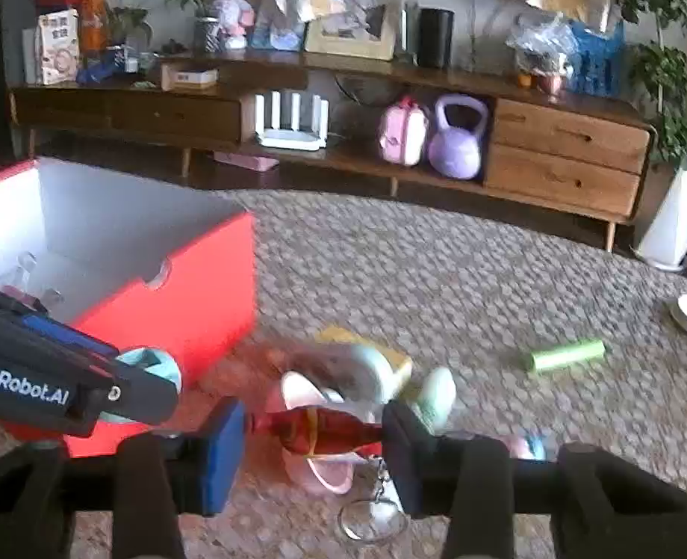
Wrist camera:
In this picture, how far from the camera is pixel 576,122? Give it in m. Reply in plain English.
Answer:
It's 1.54 meters away.
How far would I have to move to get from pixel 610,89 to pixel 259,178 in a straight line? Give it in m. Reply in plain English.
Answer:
Best guess: 1.36 meters.
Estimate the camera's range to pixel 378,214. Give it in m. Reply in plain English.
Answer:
The camera is 0.69 meters from pixel 378,214.
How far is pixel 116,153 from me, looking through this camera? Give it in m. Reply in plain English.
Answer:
Close to 2.24 meters.
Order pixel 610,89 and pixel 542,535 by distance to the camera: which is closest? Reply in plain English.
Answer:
Pixel 542,535, I think.
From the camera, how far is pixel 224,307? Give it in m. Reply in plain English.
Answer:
It's roughly 0.41 meters from the lens.
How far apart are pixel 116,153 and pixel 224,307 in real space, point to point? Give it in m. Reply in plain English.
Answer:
They're about 2.11 meters apart.
